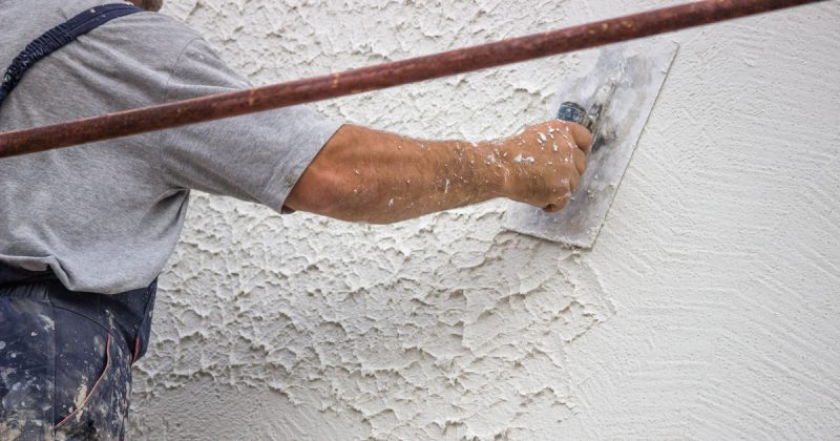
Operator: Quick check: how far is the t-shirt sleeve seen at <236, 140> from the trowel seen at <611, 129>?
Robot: About 50.3 cm, straight-line.
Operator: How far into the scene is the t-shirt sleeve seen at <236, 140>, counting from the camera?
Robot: The t-shirt sleeve seen at <236, 140> sits about 148.5 cm away.
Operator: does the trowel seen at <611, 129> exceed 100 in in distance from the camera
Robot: No.
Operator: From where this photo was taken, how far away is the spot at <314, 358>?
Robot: The spot at <314, 358> sits about 184.4 cm away.
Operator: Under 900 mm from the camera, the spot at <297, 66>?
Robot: No.
